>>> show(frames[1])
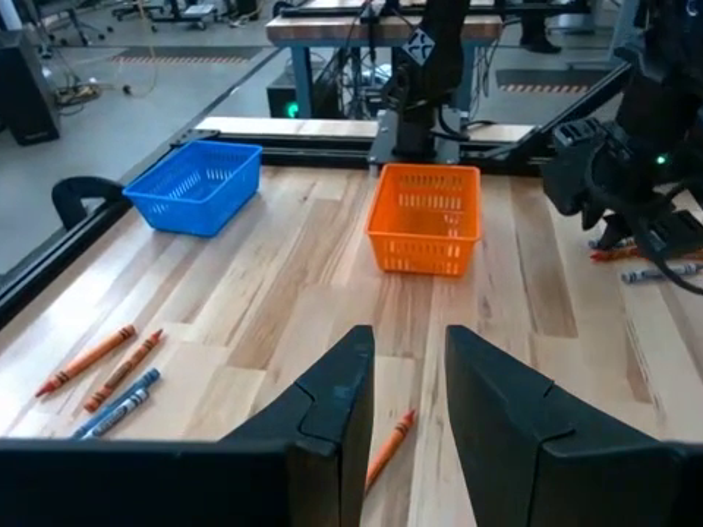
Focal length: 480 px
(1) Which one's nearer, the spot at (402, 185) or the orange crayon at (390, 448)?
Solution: the orange crayon at (390, 448)
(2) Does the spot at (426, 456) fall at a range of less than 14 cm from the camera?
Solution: nope
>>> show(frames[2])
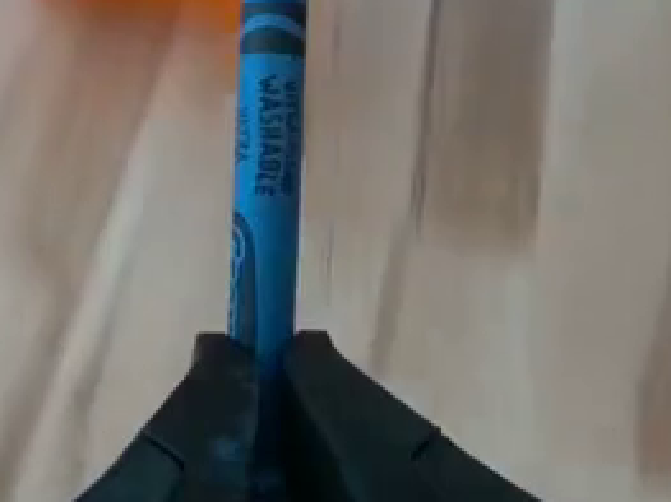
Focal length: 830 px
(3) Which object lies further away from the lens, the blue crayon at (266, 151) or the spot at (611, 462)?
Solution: the spot at (611, 462)
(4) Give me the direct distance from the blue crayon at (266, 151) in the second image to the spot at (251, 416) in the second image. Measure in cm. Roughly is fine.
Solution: 4 cm
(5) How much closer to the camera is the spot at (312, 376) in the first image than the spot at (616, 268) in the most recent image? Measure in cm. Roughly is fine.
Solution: 20 cm
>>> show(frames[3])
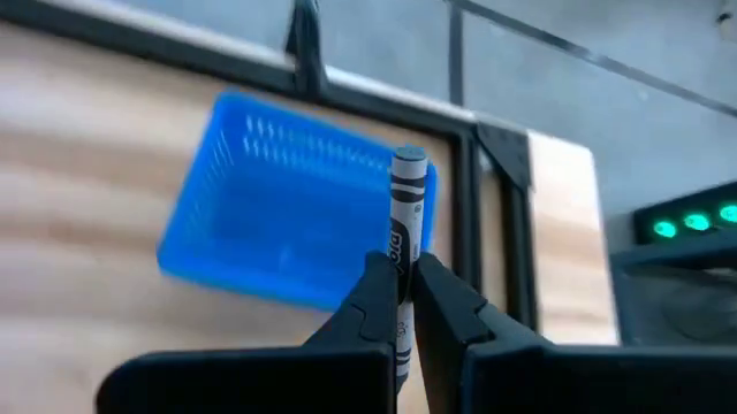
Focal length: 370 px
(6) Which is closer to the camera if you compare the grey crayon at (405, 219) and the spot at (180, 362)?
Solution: the spot at (180, 362)
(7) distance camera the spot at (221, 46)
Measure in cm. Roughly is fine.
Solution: 29 cm
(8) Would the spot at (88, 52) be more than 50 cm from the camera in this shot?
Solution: nope
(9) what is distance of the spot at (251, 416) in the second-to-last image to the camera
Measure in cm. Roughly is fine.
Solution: 8 cm
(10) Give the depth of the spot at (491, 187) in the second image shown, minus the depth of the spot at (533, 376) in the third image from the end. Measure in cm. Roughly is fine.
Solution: 20 cm
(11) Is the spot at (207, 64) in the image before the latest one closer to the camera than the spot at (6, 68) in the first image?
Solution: yep
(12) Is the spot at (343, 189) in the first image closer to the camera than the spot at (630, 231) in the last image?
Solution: yep
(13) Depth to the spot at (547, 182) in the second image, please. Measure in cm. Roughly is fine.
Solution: 28 cm
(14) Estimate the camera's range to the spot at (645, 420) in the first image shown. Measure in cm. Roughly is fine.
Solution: 34 cm
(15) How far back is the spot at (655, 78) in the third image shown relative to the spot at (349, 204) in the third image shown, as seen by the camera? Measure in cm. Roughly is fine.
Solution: 187 cm
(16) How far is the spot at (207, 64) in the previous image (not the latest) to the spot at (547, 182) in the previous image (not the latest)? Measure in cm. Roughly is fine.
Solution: 12 cm
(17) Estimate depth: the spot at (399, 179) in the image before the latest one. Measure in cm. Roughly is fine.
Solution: 28 cm
